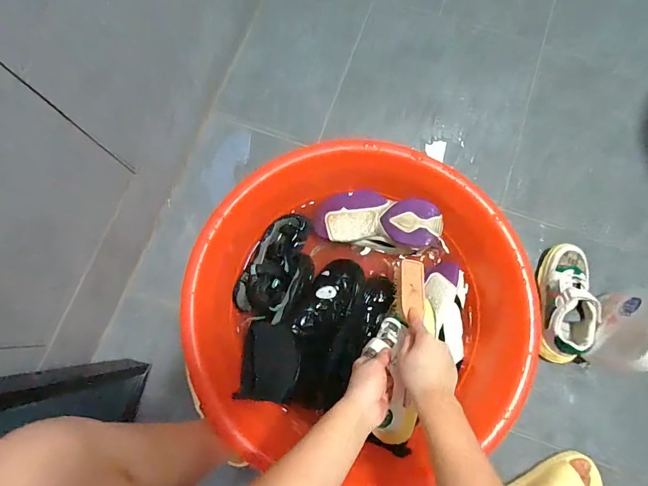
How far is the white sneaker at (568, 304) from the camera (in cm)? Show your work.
Edge pixels: (564, 243), (569, 362)
Real size across the view ≈ 21.9 cm
Size in the image = √((569 - 564)² + (362 - 243)²) = 119 px
Focal length ≈ 370 px
Depth = focal length × real size / size in the image = 370 × 21.9 / 119 = 68.1 cm
